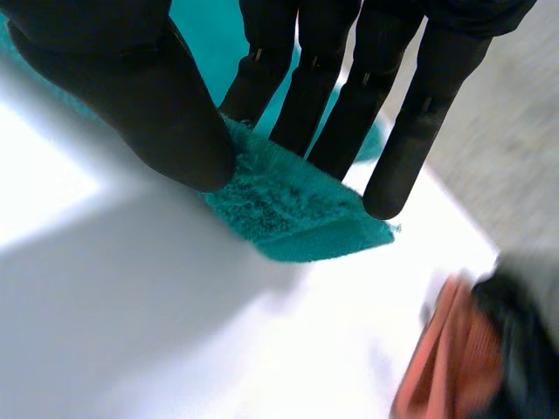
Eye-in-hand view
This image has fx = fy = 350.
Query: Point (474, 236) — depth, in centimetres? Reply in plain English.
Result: From where the picture was taken, point (474, 236) is about 48.7 centimetres away.
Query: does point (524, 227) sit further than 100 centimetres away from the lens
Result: no
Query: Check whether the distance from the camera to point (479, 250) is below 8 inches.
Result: no
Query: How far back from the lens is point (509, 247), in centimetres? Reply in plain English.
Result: The distance between the lens and point (509, 247) is 51.5 centimetres.
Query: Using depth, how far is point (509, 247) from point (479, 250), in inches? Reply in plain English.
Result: The estimated distance from point (479, 250) to point (509, 247) is 3.2 inches.
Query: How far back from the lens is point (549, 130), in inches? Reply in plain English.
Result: In camera coordinates, point (549, 130) has a depth of 17.2 inches.
